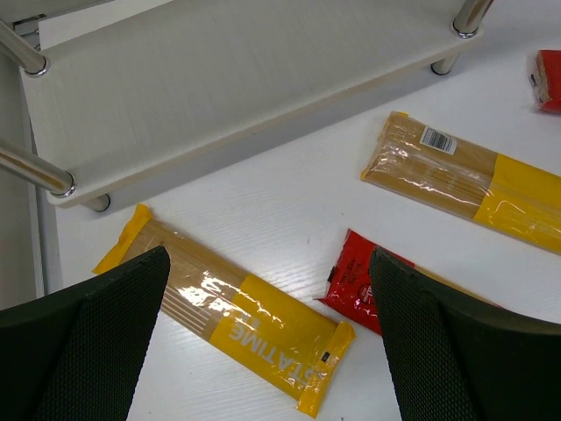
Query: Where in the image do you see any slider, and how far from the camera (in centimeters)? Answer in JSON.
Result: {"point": null, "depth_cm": null}
Query: Quick check: fingertips to the yellow pack at (x=236, y=320), along the approach axis, how far? I need it in centimeters. Answer in JSON.
Result: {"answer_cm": 5.7}
